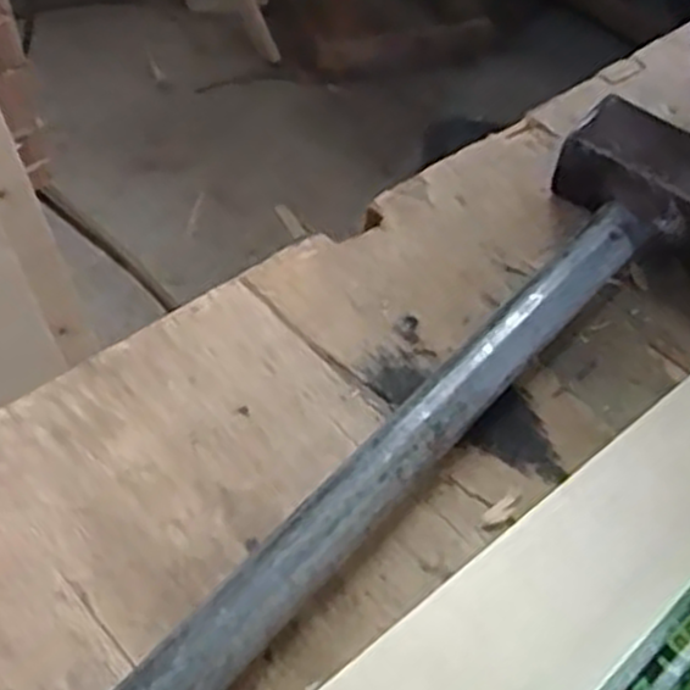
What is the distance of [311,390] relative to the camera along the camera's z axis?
33.5 cm

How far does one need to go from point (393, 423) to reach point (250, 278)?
0.098 metres

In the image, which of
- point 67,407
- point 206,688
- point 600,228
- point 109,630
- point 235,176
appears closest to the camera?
point 206,688

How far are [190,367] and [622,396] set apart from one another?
6.05 inches

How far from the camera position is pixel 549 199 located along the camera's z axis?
1.328 ft

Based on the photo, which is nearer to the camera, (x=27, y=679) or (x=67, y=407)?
(x=27, y=679)

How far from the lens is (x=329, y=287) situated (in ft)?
1.200

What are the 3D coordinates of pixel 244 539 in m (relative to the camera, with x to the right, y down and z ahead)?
(-0.031, 0.060, 0.299)

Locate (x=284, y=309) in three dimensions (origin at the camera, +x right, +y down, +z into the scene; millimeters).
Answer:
(-22, -13, 358)

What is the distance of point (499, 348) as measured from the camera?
0.320m

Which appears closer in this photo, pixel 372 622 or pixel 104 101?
pixel 372 622

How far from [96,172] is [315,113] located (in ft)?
1.080

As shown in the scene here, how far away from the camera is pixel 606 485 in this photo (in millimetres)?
312

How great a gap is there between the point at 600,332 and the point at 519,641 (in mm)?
135

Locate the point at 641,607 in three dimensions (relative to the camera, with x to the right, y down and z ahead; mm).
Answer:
(87, 77, 279)

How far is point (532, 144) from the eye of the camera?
16.81 inches

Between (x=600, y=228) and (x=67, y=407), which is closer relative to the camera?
(x=67, y=407)

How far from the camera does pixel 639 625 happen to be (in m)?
0.275

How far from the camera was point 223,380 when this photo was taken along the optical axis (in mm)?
337

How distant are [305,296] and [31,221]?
518 millimetres

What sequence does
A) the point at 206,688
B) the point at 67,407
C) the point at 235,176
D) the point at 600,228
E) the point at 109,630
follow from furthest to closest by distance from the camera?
1. the point at 235,176
2. the point at 600,228
3. the point at 67,407
4. the point at 109,630
5. the point at 206,688

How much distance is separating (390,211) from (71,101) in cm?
111.7

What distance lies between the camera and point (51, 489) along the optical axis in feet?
1.011
